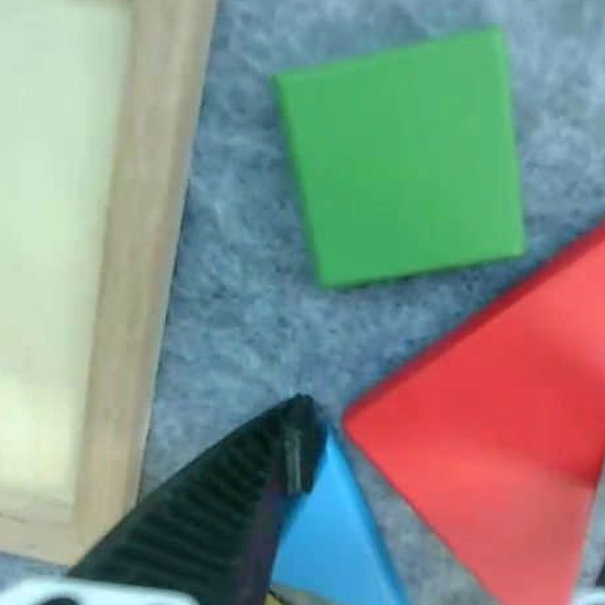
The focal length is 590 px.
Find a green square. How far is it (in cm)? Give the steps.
Position in the image: (400, 154)
Opposite edges: (385, 49), (432, 271)
Apparent span = sqrt((432 - 385)^2 + (271 - 49)^2) = 227 px
True span ≈ 3.5 cm
Distance = focal length * true span / apparent span = 590 * 3.5 / 227 = 9.1 cm
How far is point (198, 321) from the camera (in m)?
0.112
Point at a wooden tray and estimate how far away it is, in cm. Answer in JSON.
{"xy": [166, 213], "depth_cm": 9.6}
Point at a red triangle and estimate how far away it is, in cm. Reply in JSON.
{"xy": [518, 408], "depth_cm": 10.4}
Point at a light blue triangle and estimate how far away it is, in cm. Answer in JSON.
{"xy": [329, 539], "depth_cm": 11.4}
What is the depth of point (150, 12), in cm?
8.6
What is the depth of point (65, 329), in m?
0.110
